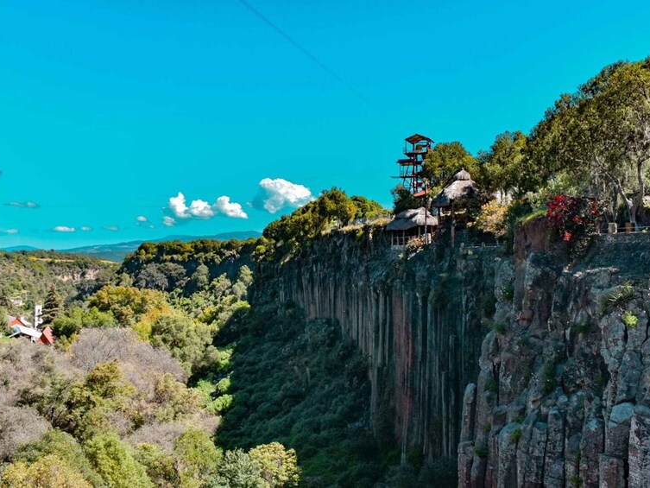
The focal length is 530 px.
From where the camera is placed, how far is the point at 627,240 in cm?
1571

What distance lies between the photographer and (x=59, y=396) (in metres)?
30.3

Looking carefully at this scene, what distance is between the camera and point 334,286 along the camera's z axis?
51.8 m

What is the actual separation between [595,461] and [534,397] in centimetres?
286

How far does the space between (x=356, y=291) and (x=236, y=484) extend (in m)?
22.6

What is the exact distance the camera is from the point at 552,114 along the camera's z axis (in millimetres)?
33087

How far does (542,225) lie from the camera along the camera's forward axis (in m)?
18.4

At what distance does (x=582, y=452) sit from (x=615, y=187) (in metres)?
13.2

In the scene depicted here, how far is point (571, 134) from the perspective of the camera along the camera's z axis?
828 inches

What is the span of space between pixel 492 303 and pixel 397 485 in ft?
30.8

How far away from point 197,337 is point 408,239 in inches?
1162

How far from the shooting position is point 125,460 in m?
24.6

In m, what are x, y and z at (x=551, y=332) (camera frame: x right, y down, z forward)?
(7.00, 2.75, 16.32)

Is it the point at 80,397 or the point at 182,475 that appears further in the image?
the point at 80,397

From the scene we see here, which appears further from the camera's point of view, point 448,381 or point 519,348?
point 448,381

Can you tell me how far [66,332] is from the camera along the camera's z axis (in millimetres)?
54081

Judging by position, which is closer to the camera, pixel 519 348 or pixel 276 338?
pixel 519 348

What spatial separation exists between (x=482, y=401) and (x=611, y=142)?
11.2 meters

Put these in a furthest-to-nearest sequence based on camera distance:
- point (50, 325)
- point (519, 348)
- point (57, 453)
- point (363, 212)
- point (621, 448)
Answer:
point (363, 212)
point (50, 325)
point (57, 453)
point (519, 348)
point (621, 448)

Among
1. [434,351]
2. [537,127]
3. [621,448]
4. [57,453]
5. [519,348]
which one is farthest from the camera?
[537,127]

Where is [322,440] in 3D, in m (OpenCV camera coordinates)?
(-0.17, 12.63, 33.94)

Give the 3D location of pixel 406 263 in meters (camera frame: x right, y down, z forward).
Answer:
(5.33, 1.25, 34.60)

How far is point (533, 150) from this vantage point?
31.3 metres
